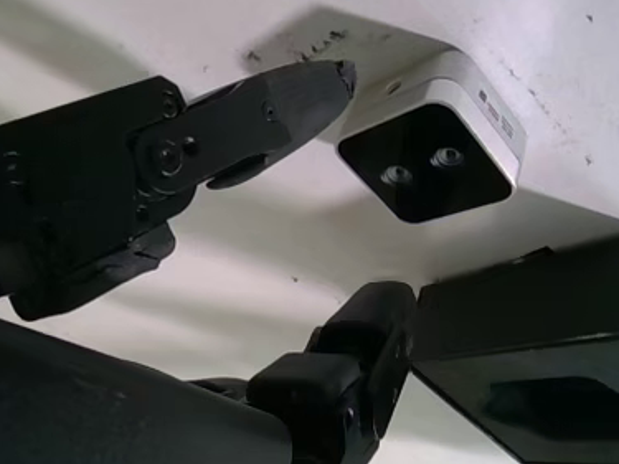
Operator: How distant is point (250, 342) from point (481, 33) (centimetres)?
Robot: 24.1 cm.
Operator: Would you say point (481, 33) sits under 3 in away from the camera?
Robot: No.
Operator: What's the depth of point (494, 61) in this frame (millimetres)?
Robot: 183 mm.
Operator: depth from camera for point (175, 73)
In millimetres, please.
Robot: 226 mm.
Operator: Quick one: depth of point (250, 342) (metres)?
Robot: 0.374 m.
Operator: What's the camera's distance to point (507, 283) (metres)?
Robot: 0.238 m.
